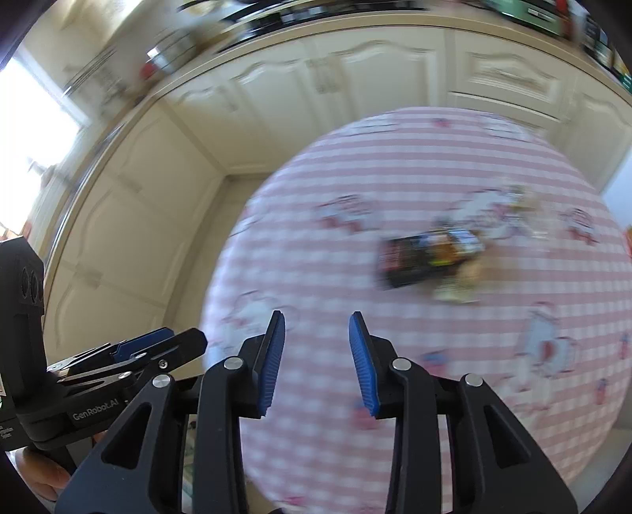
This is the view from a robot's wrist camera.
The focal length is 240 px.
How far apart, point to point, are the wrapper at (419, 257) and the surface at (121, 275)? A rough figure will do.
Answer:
117 cm
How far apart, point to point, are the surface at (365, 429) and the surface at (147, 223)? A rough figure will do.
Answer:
119 cm
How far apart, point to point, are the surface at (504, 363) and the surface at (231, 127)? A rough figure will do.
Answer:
120 cm
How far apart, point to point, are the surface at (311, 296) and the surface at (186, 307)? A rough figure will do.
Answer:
120 cm
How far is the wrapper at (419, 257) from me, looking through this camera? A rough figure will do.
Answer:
20 cm
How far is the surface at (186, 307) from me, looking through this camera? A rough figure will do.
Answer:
118 cm
